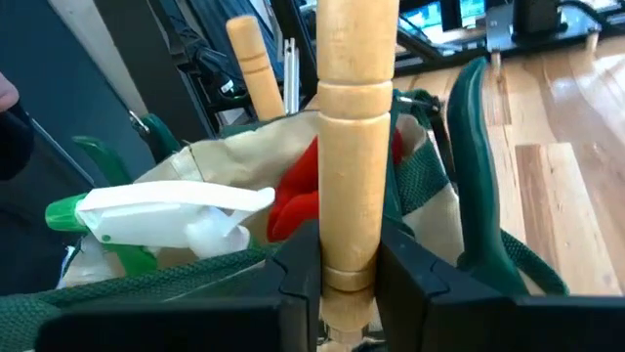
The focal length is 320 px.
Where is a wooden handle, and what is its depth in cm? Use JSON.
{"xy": [241, 25], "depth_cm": 15.6}
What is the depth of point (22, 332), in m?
0.11
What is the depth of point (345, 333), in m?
0.10
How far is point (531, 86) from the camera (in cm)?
38.4
